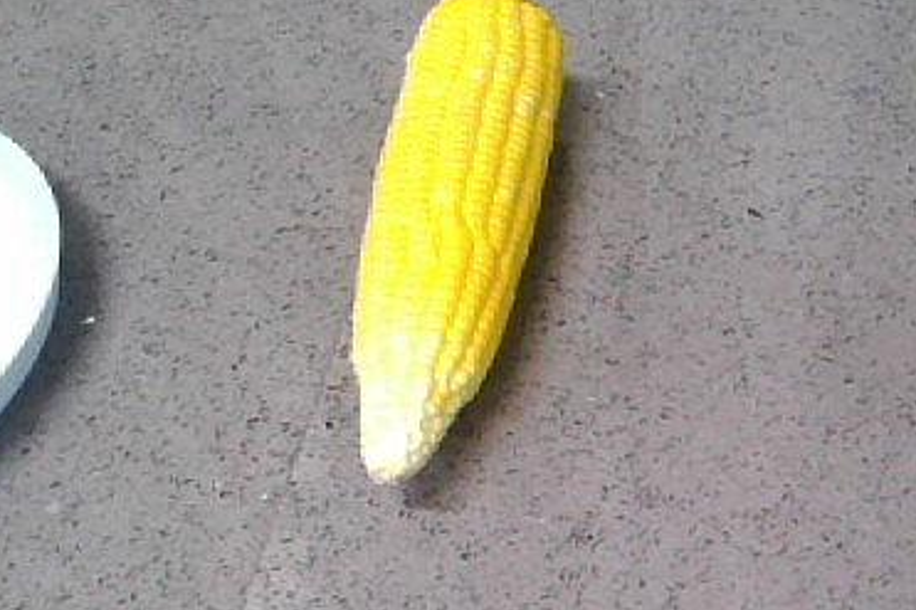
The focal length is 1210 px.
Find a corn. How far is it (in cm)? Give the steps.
Position in the image: (458, 186)
Opposite edges: (369, 218), (525, 253)
Size in the image = √((525 − 369)² + (253 − 218)²) = 160 px
Actual size ≈ 4.5 cm
Depth = focal length × actual size / size in the image = 1210 × 4.5 / 160 = 34.0 cm
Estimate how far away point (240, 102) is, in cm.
44.0
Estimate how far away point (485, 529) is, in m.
0.327
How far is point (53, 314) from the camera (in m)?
0.363
